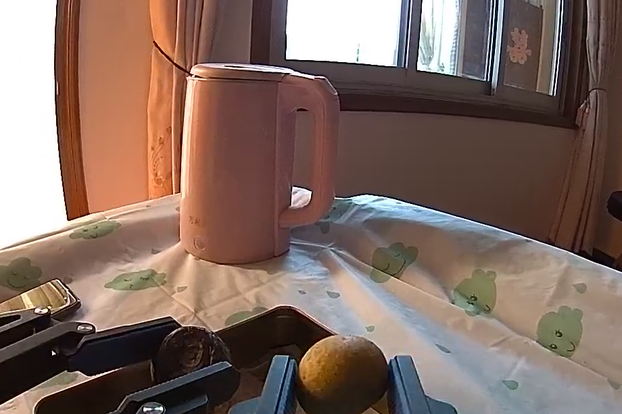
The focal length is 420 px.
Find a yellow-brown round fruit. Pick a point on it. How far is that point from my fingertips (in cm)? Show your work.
Where the fingertips would meet: at (341, 374), depth: about 12.9 cm
Yellow-brown round fruit: at (342, 372), depth: about 10.6 cm
Forward = object depth - fingertip depth = 10.6 - 12.9 = -2.3 cm
Right of the fingertips: about 0.0 cm
Down from the fingertips: about -0.7 cm
Distance = sqrt(forward^2 + right^2 + down^2) = sqrt((-2.3)^2 + 0.0^2 + (-0.7)^2) = 2.4 cm
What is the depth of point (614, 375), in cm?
29.3
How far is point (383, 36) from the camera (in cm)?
133.2
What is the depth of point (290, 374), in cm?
10.8
